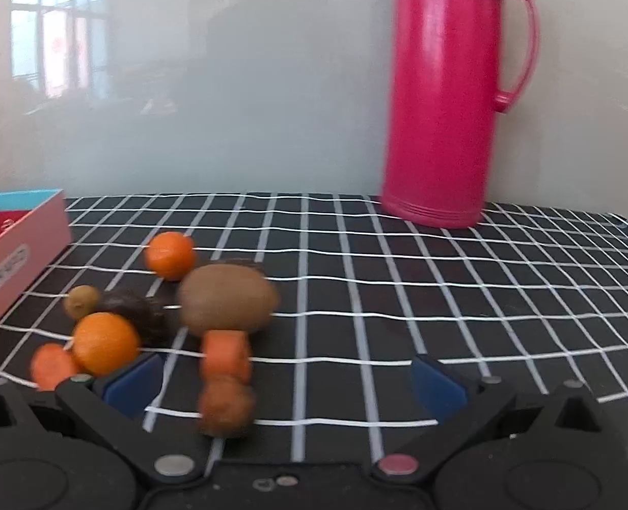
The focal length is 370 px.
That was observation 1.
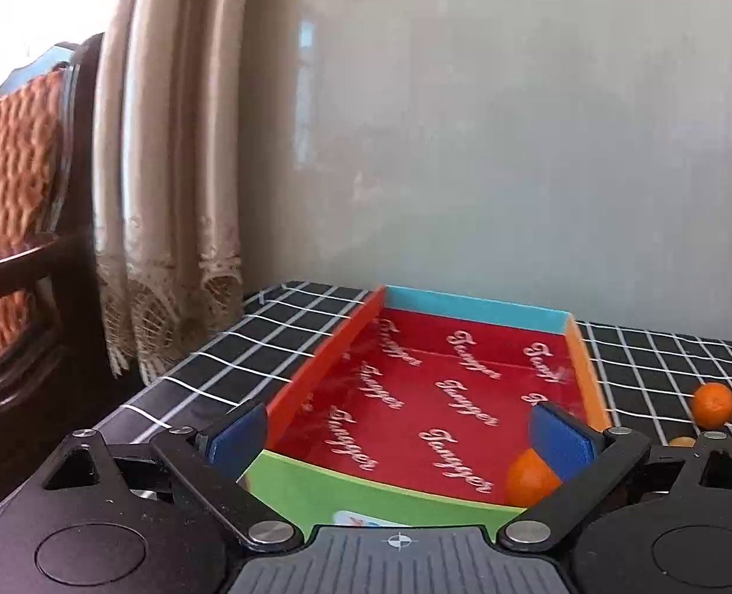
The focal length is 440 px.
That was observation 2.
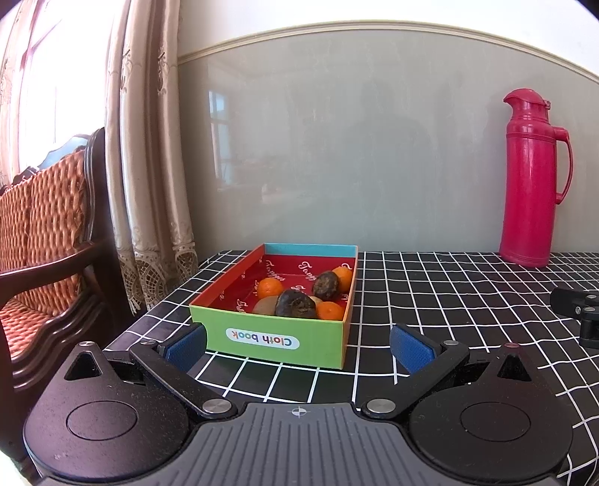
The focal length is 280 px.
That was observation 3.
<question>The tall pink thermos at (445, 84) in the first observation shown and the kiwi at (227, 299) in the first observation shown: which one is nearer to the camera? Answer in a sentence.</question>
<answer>Of the tall pink thermos at (445, 84) in the first observation shown and the kiwi at (227, 299) in the first observation shown, the shallower in depth is the kiwi.</answer>
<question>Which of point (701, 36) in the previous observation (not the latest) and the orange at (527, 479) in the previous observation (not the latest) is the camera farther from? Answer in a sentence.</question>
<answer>As for point (701, 36) in the previous observation (not the latest) and the orange at (527, 479) in the previous observation (not the latest), the farther away is point (701, 36) in the previous observation (not the latest).</answer>
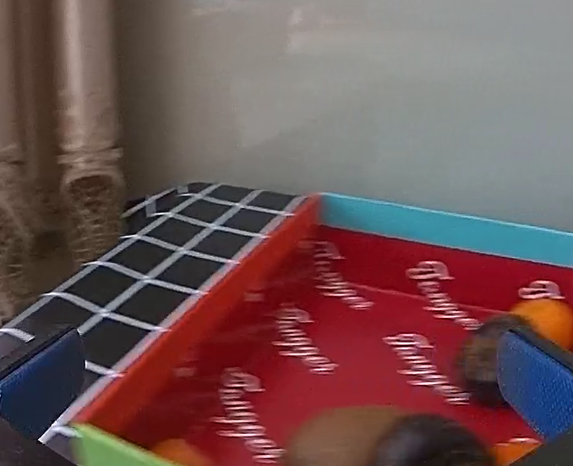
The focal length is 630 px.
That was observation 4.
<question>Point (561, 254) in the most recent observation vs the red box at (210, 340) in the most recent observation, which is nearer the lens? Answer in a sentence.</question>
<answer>From the camera's viewpoint, the closer of point (561, 254) in the most recent observation and the red box at (210, 340) in the most recent observation is the red box at (210, 340) in the most recent observation.</answer>
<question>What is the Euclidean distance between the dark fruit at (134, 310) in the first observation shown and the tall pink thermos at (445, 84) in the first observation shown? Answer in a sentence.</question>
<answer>A string stretched from the dark fruit at (134, 310) in the first observation shown to the tall pink thermos at (445, 84) in the first observation shown would measure 36.1 centimeters.</answer>
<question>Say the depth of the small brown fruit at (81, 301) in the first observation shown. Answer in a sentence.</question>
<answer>The range from the camera to the small brown fruit at (81, 301) in the first observation shown is 22.4 centimeters.</answer>
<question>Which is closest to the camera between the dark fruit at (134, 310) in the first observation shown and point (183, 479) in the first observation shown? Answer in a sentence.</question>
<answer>The nearer to the camera, of the dark fruit at (134, 310) in the first observation shown and point (183, 479) in the first observation shown, is point (183, 479) in the first observation shown.</answer>
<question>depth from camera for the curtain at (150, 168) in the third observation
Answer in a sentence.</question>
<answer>The curtain at (150, 168) in the third observation has a depth from the camera of 58.0 centimeters.</answer>
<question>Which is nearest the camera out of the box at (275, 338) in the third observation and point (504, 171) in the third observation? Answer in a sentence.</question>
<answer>Weighing the box at (275, 338) in the third observation against point (504, 171) in the third observation for camera distance, the nearer is the box at (275, 338) in the third observation.</answer>
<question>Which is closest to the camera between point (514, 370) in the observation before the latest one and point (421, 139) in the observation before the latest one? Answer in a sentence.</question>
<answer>For point (514, 370) in the observation before the latest one versus point (421, 139) in the observation before the latest one, closer to the camera is point (514, 370) in the observation before the latest one.</answer>
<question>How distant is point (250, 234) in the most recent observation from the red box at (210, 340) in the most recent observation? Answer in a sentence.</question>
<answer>The straight-line distance between the red box at (210, 340) in the most recent observation and point (250, 234) in the most recent observation is 20.0 centimeters.</answer>
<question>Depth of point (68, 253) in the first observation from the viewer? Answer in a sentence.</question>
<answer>Looking through the camera, point (68, 253) in the first observation is about 32.2 centimeters away.</answer>
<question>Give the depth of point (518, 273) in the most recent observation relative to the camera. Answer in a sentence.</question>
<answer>Along the camera's viewing axis, point (518, 273) in the most recent observation is 35.6 centimeters out.</answer>
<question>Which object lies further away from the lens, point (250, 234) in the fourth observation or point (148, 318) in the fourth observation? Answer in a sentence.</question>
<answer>Of point (250, 234) in the fourth observation and point (148, 318) in the fourth observation, the one farther from the camera is point (250, 234) in the fourth observation.</answer>
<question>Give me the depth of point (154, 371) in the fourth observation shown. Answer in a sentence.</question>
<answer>The distance between the lens and point (154, 371) in the fourth observation shown is 23.3 centimeters.</answer>
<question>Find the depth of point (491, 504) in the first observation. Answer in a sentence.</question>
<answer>The camera sees point (491, 504) in the first observation at a depth of 4.3 centimeters.</answer>
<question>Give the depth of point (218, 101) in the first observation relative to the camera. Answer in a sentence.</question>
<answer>The scene depth at point (218, 101) in the first observation is 46.3 centimeters.</answer>
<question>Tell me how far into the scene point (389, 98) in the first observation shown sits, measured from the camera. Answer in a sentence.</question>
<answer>The z-distance from the camera to point (389, 98) in the first observation shown is 46.9 centimeters.</answer>
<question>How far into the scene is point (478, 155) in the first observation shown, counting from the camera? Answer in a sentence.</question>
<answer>The picture puts point (478, 155) in the first observation shown at a depth of 38.9 centimeters.</answer>
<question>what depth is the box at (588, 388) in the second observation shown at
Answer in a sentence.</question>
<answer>The box at (588, 388) in the second observation shown is at a depth of 24.3 centimeters.</answer>
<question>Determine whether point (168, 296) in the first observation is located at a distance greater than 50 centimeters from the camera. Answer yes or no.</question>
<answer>No.</answer>
